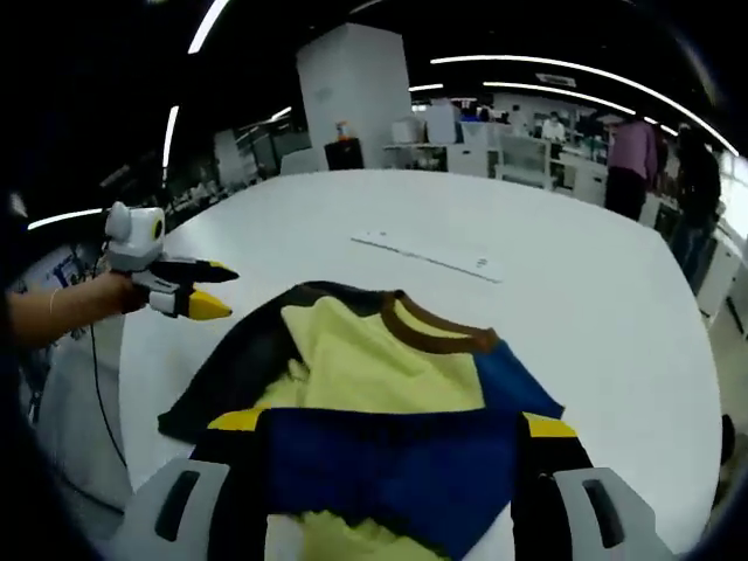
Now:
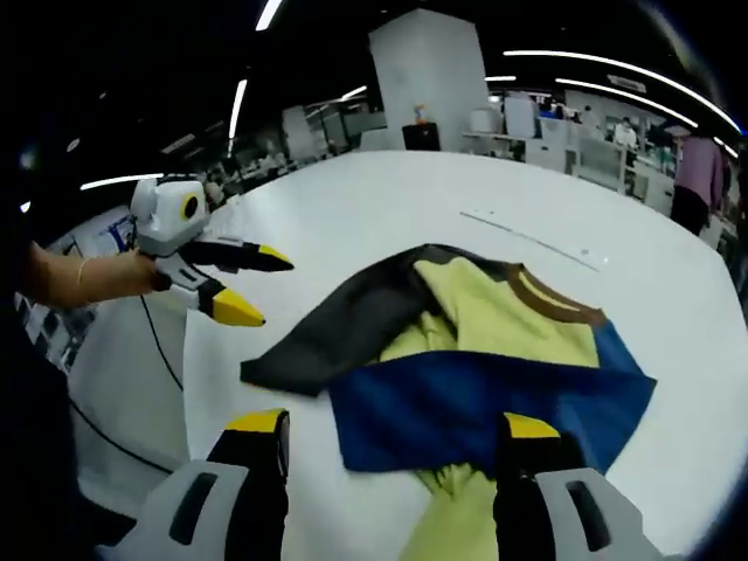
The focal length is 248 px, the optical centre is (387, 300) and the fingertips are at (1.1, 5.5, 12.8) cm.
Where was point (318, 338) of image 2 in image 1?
[208, 391]
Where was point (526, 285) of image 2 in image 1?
[400, 316]
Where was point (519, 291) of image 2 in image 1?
[391, 324]
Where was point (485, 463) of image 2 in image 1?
[339, 511]
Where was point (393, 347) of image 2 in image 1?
[265, 397]
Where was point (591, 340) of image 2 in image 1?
[474, 372]
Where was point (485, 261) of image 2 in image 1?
[360, 293]
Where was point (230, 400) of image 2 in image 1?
[154, 449]
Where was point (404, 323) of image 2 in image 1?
[277, 371]
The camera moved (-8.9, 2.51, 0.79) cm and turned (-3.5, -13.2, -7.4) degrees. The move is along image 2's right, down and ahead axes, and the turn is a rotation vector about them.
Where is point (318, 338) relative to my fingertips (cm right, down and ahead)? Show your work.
Match in image 1: (208, 391)
Lens distortion: too large to triangulate
Depth ≈ 25.6 cm
Right of the camera ≈ -7.4 cm
Down from the camera ≈ 4.0 cm
Offset = (right, down, depth) - fingertips = (-7.4, 4.0, 25.6) - (1.1, 5.5, 12.8) = (-8.5, -1.5, 12.8) cm
Would closing now pinch that exact spot? no
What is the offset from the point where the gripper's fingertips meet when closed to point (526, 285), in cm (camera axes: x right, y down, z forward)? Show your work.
Match in image 1: (400, 316)
Lens distortion: too large to triangulate
Depth ≈ 26.8 cm
Right of the camera ≈ 16.9 cm
Down from the camera ≈ -1.8 cm
Offset = (right, down, depth) - fingertips = (16.9, -1.8, 26.8) - (1.1, 5.5, 12.8) = (15.8, -7.3, 14.0) cm
Would closing now pinch that exact spot? no
